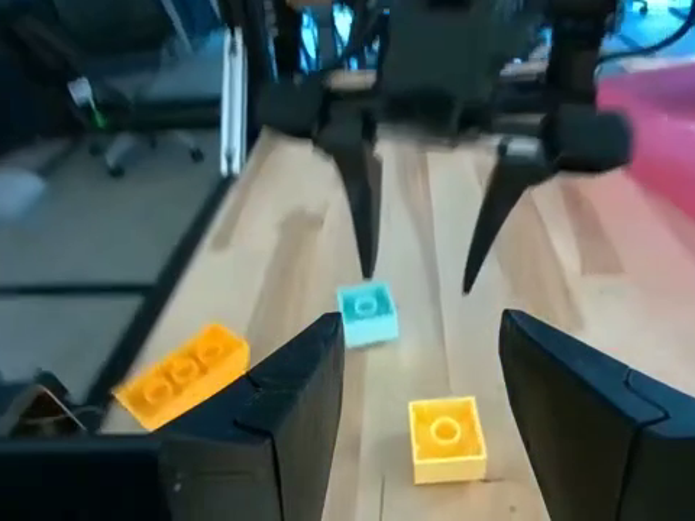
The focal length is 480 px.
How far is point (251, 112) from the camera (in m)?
0.52
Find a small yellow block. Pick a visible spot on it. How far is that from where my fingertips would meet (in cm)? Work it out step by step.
Where the fingertips would meet: pixel (432, 340), depth ≈ 10.9 cm
Small yellow block: pixel (443, 433), depth ≈ 21.7 cm
Forward = object depth - fingertip depth = 21.7 - 10.9 = 10.8 cm
Right of the fingertips ≈ 1.6 cm
Down from the fingertips ≈ 6.1 cm
Straight-line distance = √(forward² + right² + down²) = √(10.8² + 1.6² + 6.1²) = 12.5 cm
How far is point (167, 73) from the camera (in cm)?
61.1
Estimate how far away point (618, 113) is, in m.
0.22
